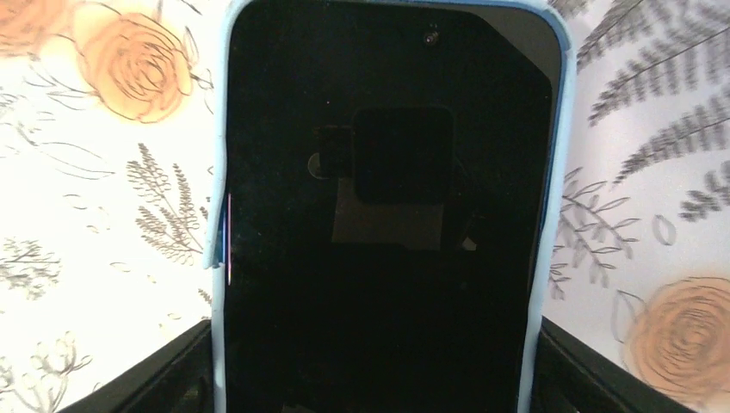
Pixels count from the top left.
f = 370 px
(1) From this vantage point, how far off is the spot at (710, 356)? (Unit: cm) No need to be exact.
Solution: 11
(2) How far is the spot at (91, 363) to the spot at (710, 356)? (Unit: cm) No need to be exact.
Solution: 18
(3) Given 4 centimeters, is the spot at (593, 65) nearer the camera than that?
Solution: nope
